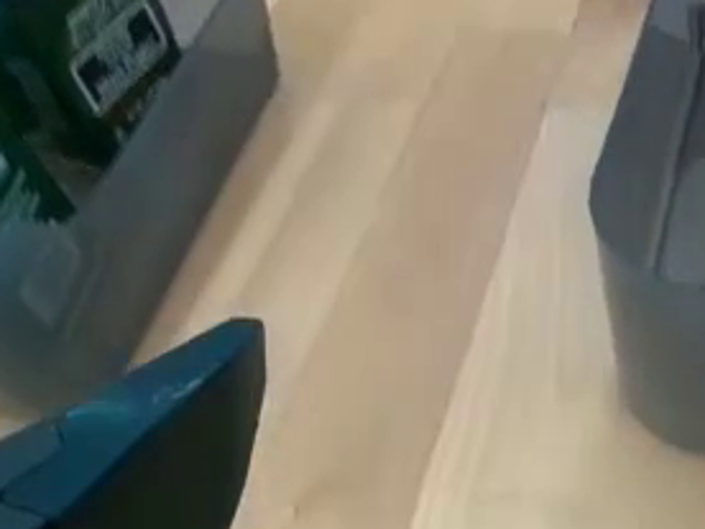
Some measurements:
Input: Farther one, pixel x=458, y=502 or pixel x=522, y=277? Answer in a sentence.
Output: That's pixel x=522, y=277.
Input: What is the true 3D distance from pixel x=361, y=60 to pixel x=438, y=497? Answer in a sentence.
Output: They're about 190 millimeters apart.
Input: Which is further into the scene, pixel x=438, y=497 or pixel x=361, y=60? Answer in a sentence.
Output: That would be pixel x=361, y=60.
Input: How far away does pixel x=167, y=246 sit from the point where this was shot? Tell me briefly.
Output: 287 millimeters.
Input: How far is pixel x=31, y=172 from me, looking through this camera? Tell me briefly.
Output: Close to 262 millimeters.
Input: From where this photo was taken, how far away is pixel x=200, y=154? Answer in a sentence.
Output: The camera is 294 millimeters from pixel x=200, y=154.
